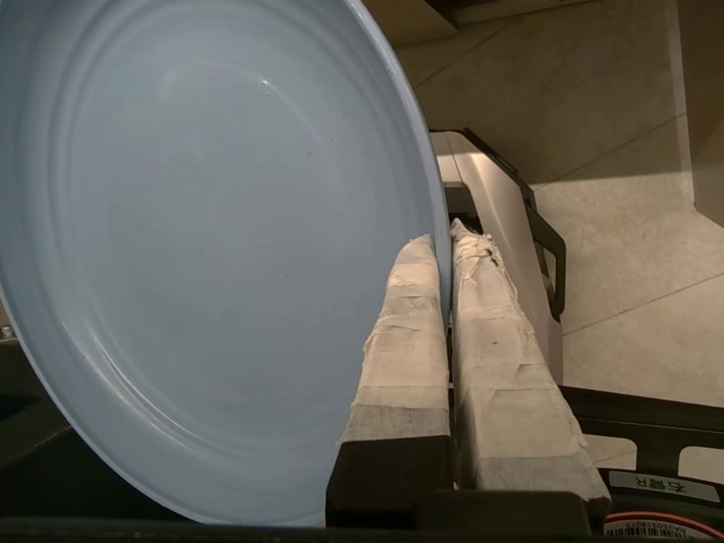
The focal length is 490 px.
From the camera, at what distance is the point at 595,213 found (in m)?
0.999

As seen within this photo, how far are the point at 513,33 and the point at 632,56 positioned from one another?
23.8cm

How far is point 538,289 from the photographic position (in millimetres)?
827

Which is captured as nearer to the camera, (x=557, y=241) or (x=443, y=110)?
(x=557, y=241)

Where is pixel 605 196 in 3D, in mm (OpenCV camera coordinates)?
(516, -159, 982)

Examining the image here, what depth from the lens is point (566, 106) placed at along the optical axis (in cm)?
96.9

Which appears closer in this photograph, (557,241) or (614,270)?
(557,241)

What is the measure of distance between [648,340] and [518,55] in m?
0.682

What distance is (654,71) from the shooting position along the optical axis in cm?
88.8

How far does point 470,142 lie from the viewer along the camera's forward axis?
0.818 m

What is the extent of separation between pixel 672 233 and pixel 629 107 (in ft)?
0.897

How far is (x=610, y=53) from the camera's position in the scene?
35.92 inches

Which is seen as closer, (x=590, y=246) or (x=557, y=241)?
(x=557, y=241)

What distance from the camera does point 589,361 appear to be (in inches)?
42.78

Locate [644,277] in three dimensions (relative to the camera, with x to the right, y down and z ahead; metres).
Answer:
(0.610, 0.014, 0.993)

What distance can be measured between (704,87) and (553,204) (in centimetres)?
36.4

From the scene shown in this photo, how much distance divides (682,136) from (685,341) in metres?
0.436

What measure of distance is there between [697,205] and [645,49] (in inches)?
12.53

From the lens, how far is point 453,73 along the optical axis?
1.042 meters

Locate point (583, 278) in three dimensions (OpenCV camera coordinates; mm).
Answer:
(496, 16, 1045)

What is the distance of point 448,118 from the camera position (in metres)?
1.074
